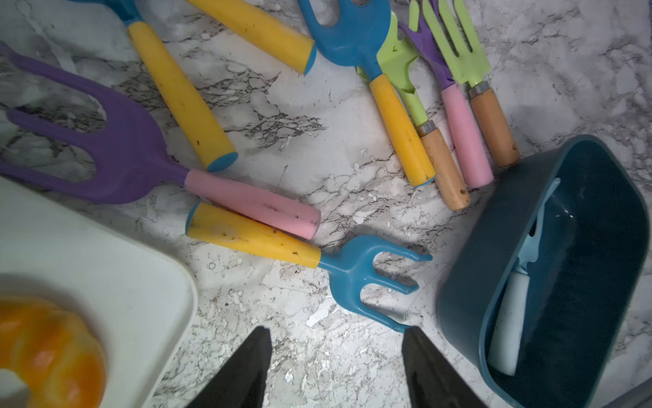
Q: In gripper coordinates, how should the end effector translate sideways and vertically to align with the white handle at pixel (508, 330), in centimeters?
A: right 19 cm / down 13 cm
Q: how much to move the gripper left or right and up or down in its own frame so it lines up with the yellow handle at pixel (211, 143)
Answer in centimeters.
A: left 9 cm / up 5 cm
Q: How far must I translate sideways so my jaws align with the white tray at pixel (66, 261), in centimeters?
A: left 18 cm
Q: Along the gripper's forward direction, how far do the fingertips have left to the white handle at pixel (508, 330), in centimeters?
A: 10 cm
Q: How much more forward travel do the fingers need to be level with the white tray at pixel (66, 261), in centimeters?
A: 6 cm
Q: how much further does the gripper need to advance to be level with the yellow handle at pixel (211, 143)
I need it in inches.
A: 4 in
